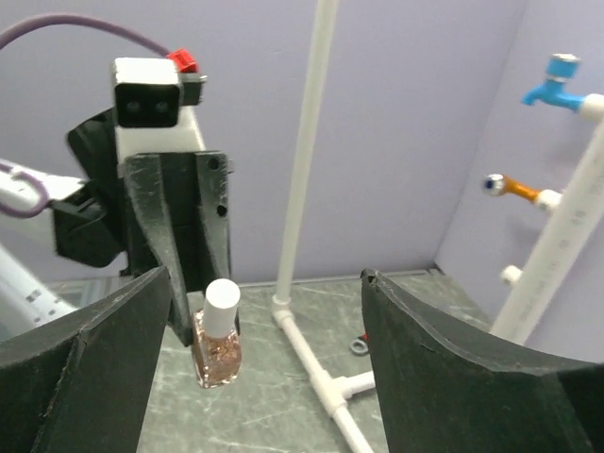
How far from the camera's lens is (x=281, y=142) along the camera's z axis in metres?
0.759

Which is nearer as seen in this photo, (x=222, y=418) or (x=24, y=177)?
(x=24, y=177)

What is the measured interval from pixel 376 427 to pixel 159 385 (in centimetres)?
33.7

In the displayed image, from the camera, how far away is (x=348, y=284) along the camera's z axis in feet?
2.968

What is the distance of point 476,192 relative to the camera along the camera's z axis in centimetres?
89.8

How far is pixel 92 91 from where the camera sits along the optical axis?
62.0 centimetres

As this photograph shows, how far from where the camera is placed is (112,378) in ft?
0.319

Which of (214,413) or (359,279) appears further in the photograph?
(359,279)

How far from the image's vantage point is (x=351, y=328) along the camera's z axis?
2.590ft

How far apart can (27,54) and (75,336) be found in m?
0.662

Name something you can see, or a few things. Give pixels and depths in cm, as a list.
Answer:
- glitter nail polish bottle (217, 351): 20.3 cm

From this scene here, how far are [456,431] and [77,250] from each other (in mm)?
365

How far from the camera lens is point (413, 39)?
72.8 centimetres

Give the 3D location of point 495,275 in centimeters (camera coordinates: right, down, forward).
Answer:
(39.0, 9.8, 84.8)

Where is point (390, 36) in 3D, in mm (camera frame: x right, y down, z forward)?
(152, -329, 713)

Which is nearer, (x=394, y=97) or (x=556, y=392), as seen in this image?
(x=556, y=392)

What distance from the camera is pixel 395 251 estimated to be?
991 millimetres

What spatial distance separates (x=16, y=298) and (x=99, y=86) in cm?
34.3
